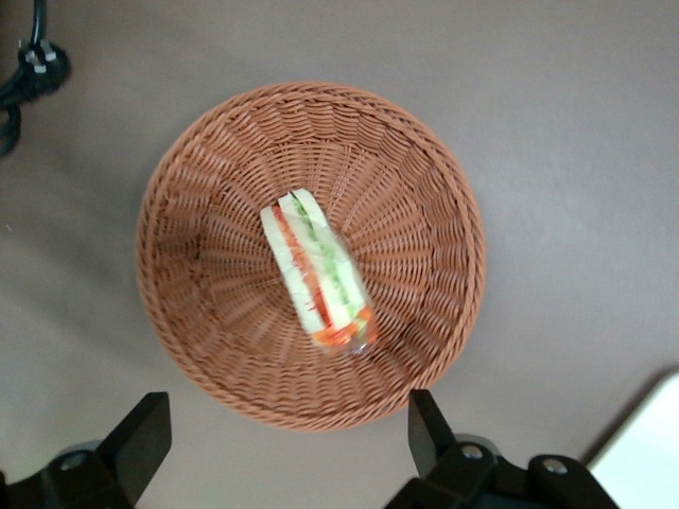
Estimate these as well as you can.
I'd like the distance from the camera to the round reddish-brown basket at column 393, row 191. Answer in a sentence.
=> By my estimate, the round reddish-brown basket at column 393, row 191 is 36.7 cm from the camera.
Estimate the round reddish-brown basket at column 393, row 191's real width, not how big it looks in the image. Answer in a sentence.
=> The real width of the round reddish-brown basket at column 393, row 191 is roughly 28.8 cm.
